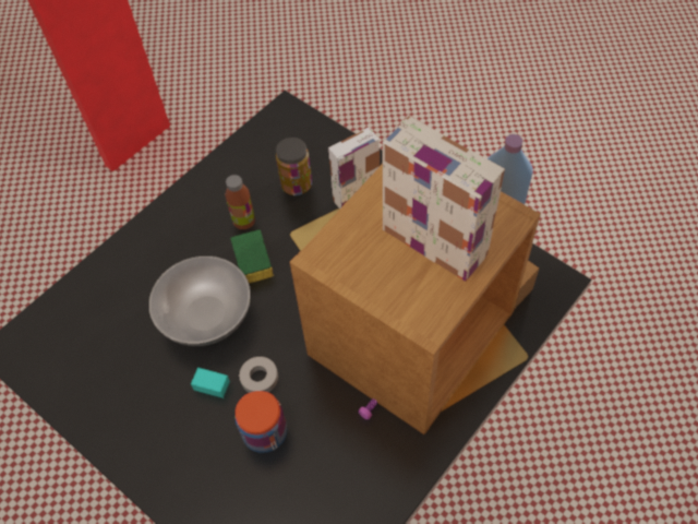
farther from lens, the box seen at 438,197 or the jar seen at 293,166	The jar
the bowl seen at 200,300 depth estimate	1.54 metres
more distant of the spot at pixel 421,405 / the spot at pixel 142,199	The spot at pixel 142,199
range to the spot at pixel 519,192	1.39 metres
